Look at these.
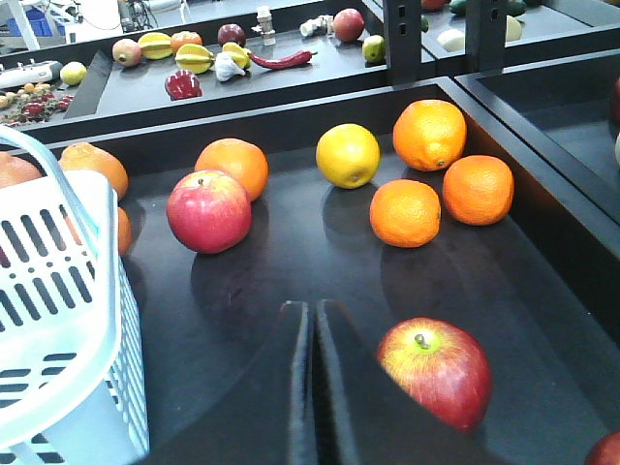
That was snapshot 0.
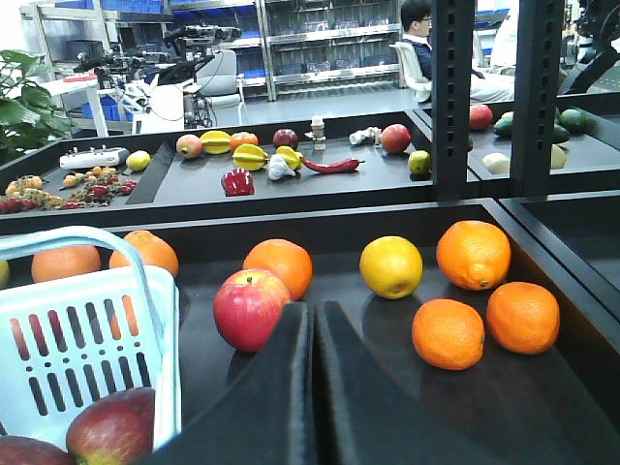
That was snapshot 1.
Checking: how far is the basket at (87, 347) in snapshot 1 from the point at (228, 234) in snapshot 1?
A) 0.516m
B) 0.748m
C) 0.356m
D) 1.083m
C
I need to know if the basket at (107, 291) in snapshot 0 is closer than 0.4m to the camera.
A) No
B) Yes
B
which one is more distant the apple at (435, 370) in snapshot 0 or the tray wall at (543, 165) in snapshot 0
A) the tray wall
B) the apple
A
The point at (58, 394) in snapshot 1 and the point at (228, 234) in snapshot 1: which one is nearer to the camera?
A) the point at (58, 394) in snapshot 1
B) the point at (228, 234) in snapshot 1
A
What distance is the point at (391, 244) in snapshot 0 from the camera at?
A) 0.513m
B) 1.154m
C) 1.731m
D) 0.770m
A
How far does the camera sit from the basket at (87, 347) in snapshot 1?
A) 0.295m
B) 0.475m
B
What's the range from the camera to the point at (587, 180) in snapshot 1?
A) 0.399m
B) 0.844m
B
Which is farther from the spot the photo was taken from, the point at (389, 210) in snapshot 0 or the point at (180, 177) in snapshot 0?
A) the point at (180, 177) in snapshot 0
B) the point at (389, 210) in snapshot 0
A
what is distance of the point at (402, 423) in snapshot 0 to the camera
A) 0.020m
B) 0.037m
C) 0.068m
C
